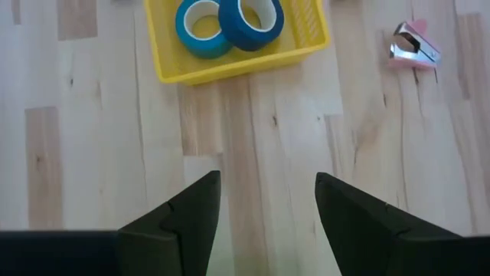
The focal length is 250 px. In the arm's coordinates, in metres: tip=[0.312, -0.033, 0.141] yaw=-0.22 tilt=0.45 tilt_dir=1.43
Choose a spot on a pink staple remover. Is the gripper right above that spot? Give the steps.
Pink staple remover: pixel (423, 58)
Going straight down, the gripper lands at: (260, 171)
Error right in the image ≈ 0.162 m
Error up in the image ≈ 0.113 m
Image right, in the arm's axes = (cos(yaw), sin(yaw)) = (cos(-0.22), sin(-0.22)) = (0.976, -0.218)
Image up, in the arm's axes = (-sin(yaw), cos(yaw)) = (0.218, 0.976)
Move = error right × image right + error up × image up = 0.162 × (0.976, -0.218) + 0.113 × (0.218, 0.976) = (0.183, 0.075) m
Goal = tip + move = (0.312, -0.033) + (0.183, 0.075) = (0.495, 0.042) m
Length of the move = √(0.183² + 0.075²) = 0.198 m
Lined up (within 0.02 m)? 0.198 ≥ 0.02, so no
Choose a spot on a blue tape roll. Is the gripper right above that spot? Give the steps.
Blue tape roll: pixel (249, 37)
Going straight down, the gripper lands at: (260, 171)
Error right in the image ≈ -0.012 m
Error up in the image ≈ 0.122 m
Image right, in the arm's axes = (cos(yaw), sin(yaw)) = (cos(-0.22), sin(-0.22)) = (0.976, -0.218)
Image up, in the arm's axes = (-sin(yaw), cos(yaw)) = (0.218, 0.976)
Move = error right × image right + error up × image up = -0.012 × (0.976, -0.218) + 0.122 × (0.218, 0.976) = (0.015, 0.122) m
Goal = tip + move = (0.312, -0.033) + (0.015, 0.122) = (0.327, 0.089) m
Length of the move = √(0.015² + 0.122²) = 0.123 m
Lined up (within 0.02 m)? 0.123 ≥ 0.02, so no
